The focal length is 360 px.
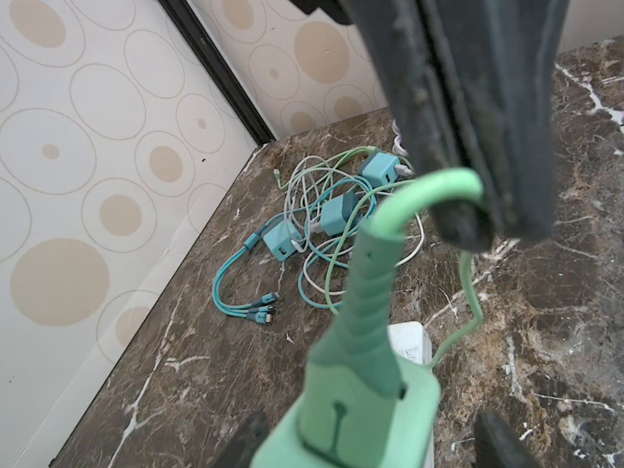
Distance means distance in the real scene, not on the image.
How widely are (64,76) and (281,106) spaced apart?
35.2cm

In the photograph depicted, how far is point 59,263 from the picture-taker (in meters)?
0.532

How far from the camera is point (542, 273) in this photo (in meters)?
0.273

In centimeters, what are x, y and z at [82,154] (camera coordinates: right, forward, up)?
(-31.1, 56.6, 10.5)

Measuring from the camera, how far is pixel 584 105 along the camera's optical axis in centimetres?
36.1

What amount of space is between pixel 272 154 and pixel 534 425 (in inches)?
23.47

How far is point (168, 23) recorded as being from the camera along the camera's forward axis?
686mm

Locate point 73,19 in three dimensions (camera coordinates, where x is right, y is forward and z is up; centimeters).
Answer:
(-32.9, 56.9, 28.5)

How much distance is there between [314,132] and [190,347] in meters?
0.400

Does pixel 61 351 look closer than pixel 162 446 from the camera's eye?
No

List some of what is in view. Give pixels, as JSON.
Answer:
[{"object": "mint green plug", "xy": [345, 459]}]

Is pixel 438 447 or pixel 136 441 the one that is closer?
pixel 438 447

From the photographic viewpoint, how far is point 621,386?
7.95 inches

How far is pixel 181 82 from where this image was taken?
69.5cm

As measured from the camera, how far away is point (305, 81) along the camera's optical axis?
2.332 feet

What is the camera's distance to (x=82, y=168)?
56.2 centimetres

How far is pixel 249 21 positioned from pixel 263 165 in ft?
0.785

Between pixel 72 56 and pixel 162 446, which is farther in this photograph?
pixel 72 56
